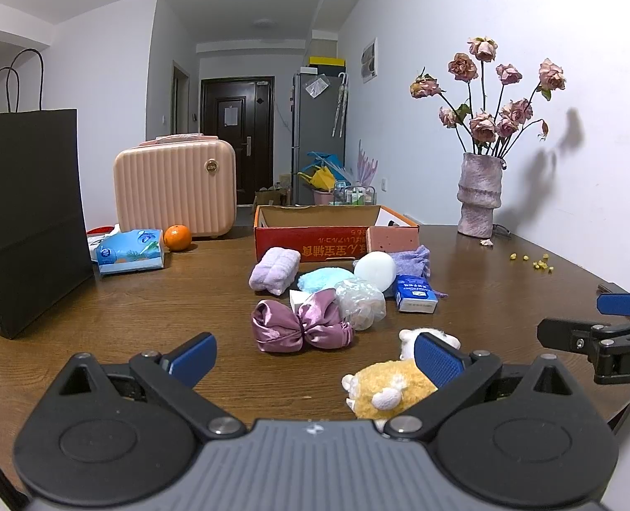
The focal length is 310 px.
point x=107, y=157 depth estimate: 236.4 centimeters.
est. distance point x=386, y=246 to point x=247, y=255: 27.5 centimeters.
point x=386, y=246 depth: 55.0 centimeters.
